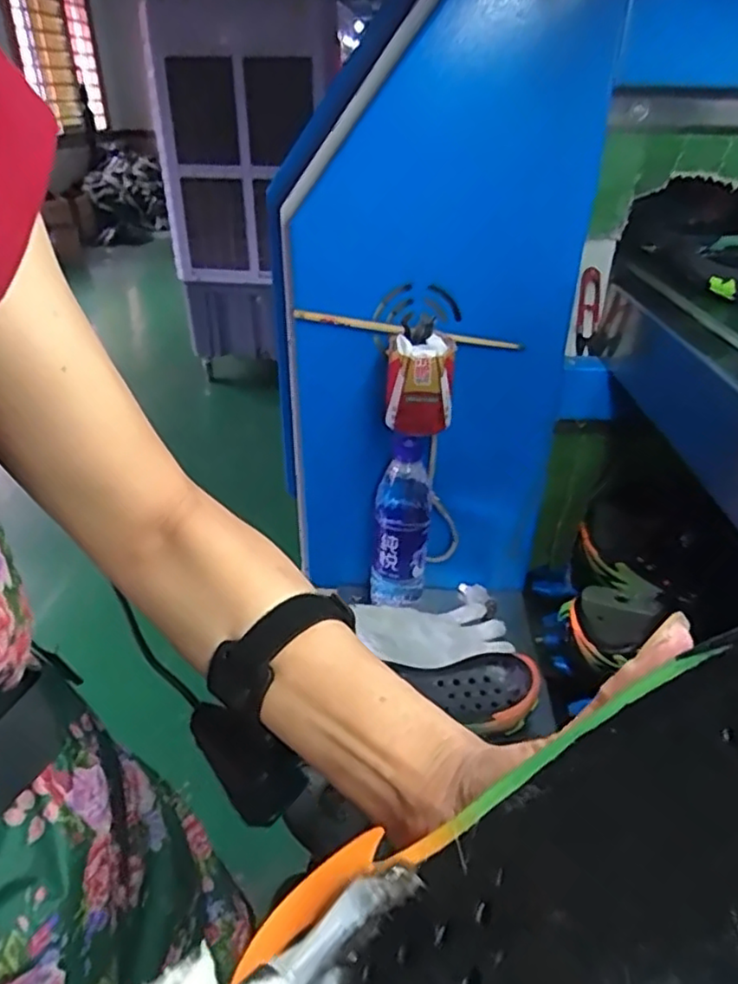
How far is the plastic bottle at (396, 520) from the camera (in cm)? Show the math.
Edges: (406, 436), (396, 605)
Actual size ≈ 19.5 cm
Size in the image = √((406 − 396)² + (605 − 436)²) = 169 px
Focal length ≈ 640 px
Distance = focal length × actual size ÷ size in the image = 640 × 19.5 ÷ 169 = 73.8 cm
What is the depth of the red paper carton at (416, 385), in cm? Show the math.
Edges: (433, 332), (428, 437)
Actual size ≈ 10.5 cm
Size in the image = √((433 − 428)² + (437 − 332)²) = 105 px
Distance = focal length × actual size ÷ size in the image = 640 × 10.5 ÷ 105 = 64.0 cm
